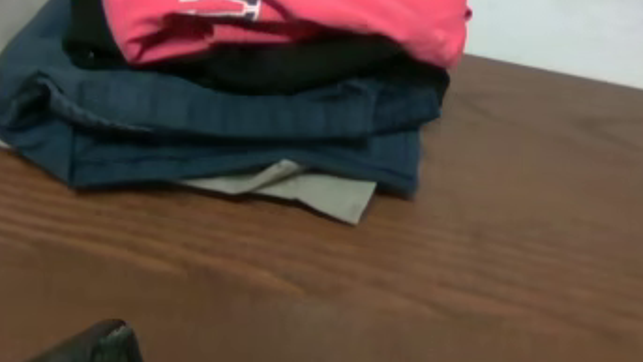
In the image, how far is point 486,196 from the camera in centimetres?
41.5

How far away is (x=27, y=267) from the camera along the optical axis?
335 mm

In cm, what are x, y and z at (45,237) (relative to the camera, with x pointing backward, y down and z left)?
(-35.3, 2.8, 14.2)

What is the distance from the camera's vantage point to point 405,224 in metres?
0.384

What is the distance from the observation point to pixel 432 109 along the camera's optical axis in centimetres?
38.6

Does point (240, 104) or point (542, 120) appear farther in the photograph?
point (542, 120)

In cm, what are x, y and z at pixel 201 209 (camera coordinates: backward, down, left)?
(-38.0, 1.6, 6.8)

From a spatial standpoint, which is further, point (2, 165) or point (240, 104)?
point (2, 165)

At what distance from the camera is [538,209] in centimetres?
40.9

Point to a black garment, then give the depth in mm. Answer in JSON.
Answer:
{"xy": [278, 68], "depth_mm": 362}

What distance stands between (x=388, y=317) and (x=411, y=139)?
11.7 cm

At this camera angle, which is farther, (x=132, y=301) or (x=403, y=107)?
(x=403, y=107)

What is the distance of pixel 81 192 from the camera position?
384 mm

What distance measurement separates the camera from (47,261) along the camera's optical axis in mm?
339

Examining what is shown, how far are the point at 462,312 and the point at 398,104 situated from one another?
13.0 cm

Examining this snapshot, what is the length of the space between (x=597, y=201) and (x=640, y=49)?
234mm

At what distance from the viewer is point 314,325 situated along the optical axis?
315 mm

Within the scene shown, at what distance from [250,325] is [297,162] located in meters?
0.097
